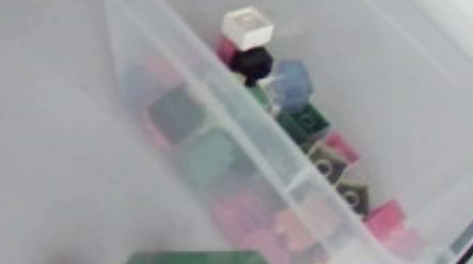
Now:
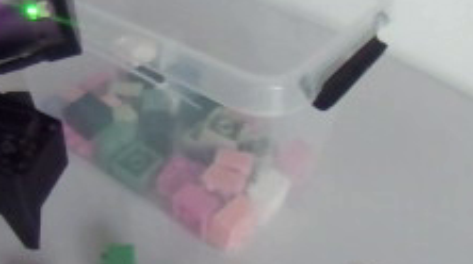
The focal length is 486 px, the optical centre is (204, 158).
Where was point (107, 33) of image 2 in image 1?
[229, 100]
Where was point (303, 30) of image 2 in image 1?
[446, 97]
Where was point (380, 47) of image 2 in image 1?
out of view
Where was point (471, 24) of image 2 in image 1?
out of view
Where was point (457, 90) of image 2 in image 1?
out of view
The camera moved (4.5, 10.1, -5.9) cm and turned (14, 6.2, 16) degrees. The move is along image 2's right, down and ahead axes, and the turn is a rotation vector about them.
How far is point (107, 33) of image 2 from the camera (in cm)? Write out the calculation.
In image 1: (229, 100)
Lens distortion: too large to triangulate
Depth ~ 27.3 cm
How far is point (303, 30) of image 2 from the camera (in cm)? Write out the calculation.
In image 1: (446, 97)
Lens distortion: too large to triangulate
Depth ~ 38.8 cm
